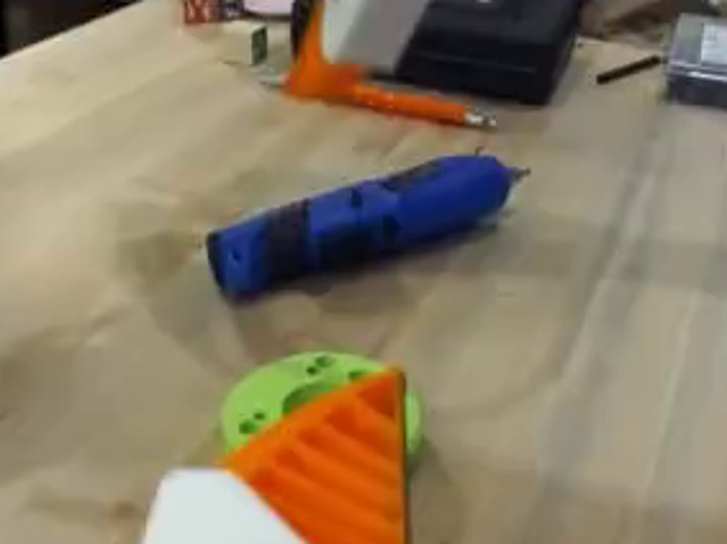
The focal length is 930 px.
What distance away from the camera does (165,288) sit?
0.529m

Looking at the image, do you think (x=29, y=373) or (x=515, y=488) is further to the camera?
(x=29, y=373)

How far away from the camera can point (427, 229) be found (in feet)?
1.864

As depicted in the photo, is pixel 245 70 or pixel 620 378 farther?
pixel 245 70

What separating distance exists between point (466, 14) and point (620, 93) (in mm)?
154

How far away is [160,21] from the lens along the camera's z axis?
3.112ft

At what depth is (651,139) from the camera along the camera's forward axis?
745 millimetres

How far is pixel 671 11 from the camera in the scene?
1514 millimetres

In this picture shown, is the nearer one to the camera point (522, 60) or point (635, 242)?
point (635, 242)

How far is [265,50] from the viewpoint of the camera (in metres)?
0.861

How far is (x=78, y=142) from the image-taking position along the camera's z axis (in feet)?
2.270

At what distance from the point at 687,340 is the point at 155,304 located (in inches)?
11.44

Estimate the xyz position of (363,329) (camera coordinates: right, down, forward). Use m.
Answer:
(0.000, 0.031, 0.500)

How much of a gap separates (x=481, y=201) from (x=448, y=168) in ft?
0.096

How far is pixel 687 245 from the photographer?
596 millimetres

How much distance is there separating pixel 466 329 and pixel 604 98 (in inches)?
15.65

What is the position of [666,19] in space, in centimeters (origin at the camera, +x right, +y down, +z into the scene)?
(48.8, -40.3, 151.8)

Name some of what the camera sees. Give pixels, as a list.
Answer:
- green disc (283, 401)
